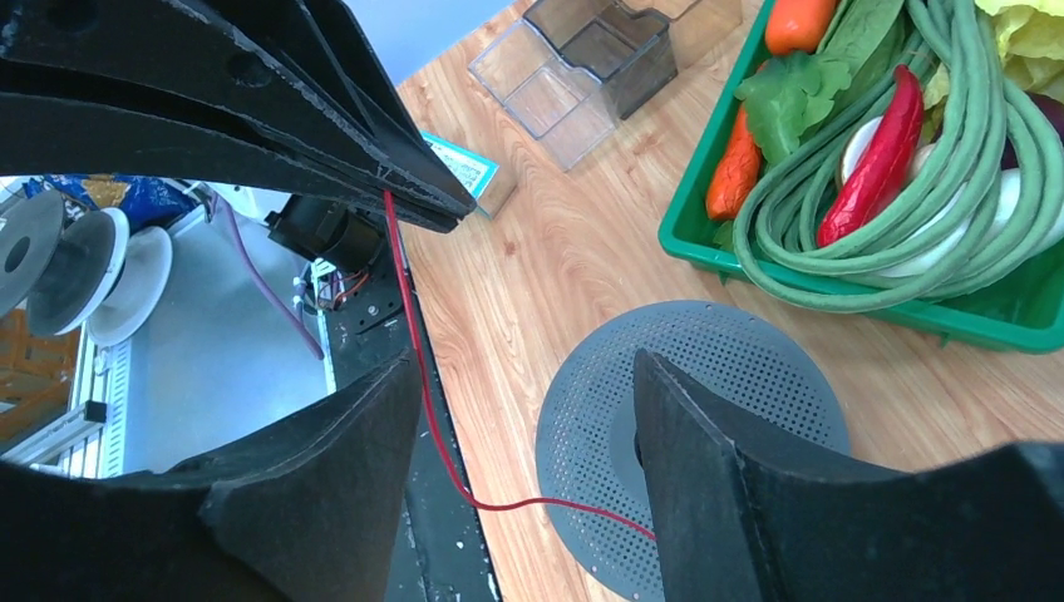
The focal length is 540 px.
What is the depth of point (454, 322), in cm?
54.9
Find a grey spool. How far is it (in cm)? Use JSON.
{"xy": [718, 341], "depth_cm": 36.4}
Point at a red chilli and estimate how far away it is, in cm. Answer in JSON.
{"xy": [873, 184], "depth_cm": 34.9}
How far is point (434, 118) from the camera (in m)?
0.685
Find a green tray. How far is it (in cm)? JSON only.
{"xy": [995, 326], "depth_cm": 30.2}
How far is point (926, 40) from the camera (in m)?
0.382
